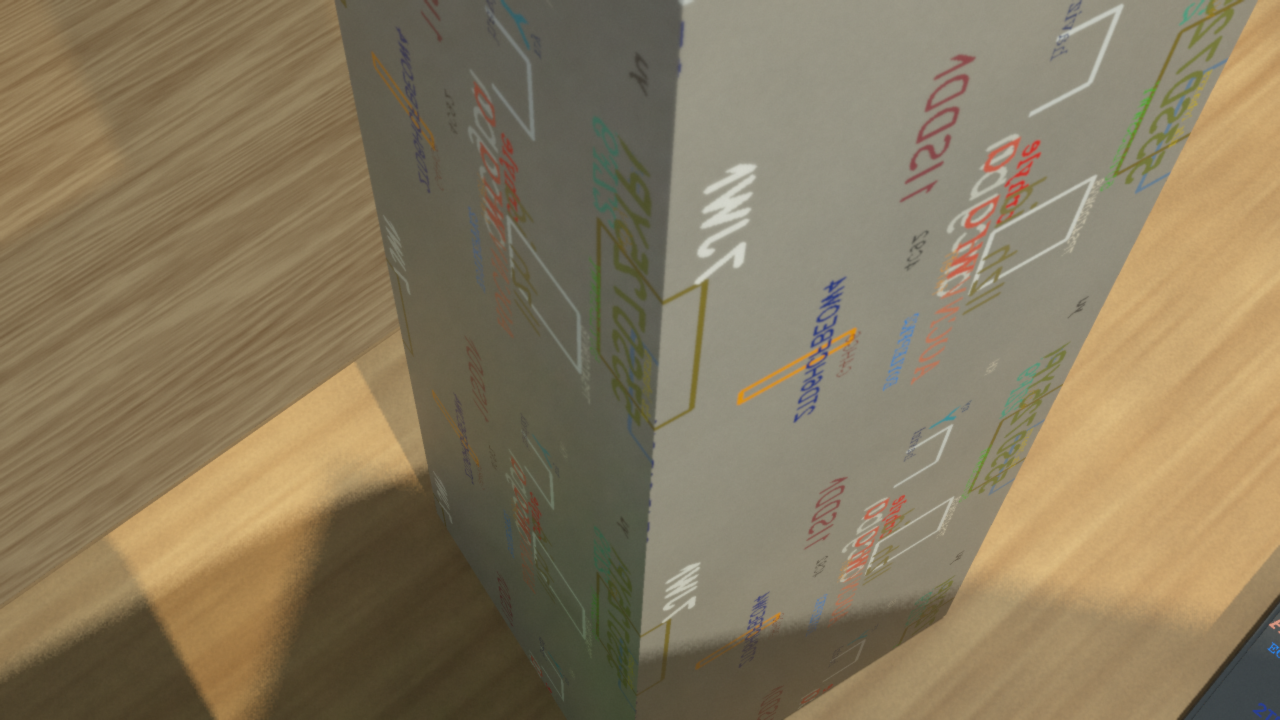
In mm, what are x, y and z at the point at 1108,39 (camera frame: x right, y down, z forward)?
(46, -32, 153)

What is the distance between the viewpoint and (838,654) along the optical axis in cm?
28.7

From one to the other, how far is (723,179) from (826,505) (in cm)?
9.3

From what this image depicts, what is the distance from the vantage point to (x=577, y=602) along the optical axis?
0.239 metres

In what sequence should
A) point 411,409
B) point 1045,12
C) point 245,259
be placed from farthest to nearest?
point 245,259, point 411,409, point 1045,12

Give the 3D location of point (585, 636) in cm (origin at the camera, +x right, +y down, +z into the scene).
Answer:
(-0.9, 4.4, 24.6)

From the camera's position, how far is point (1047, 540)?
1.064 ft

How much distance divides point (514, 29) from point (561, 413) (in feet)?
0.207

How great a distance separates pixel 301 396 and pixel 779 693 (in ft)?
0.413

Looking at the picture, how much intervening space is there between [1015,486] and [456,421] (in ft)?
0.441

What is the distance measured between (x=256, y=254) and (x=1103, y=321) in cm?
83.4

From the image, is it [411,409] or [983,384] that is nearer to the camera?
[983,384]

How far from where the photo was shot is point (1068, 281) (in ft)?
0.659

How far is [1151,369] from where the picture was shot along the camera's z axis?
347 millimetres

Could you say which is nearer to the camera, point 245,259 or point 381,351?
point 381,351

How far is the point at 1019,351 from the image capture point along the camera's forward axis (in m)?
0.211

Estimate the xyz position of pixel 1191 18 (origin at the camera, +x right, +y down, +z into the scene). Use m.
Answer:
(0.057, -0.035, 0.160)

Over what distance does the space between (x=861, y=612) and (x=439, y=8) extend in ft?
0.497

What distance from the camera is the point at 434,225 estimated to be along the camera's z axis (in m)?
0.206

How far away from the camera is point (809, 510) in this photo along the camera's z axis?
212mm

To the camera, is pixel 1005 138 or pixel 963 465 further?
pixel 963 465

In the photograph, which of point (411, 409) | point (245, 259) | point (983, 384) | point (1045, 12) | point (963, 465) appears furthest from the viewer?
point (245, 259)

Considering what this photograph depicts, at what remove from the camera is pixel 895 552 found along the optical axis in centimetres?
25.5
